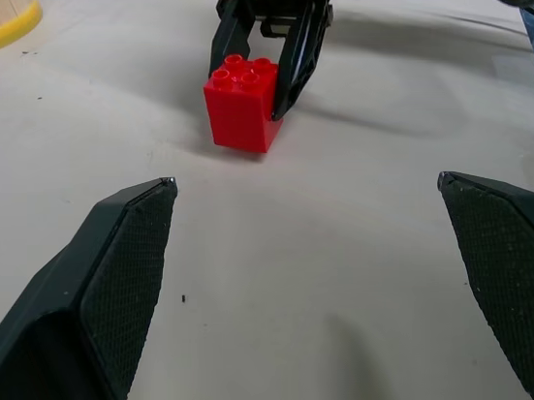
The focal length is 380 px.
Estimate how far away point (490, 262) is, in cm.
8.0
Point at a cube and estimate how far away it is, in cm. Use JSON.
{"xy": [244, 105], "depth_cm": 18.9}
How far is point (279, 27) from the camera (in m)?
0.248
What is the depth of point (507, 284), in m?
0.074
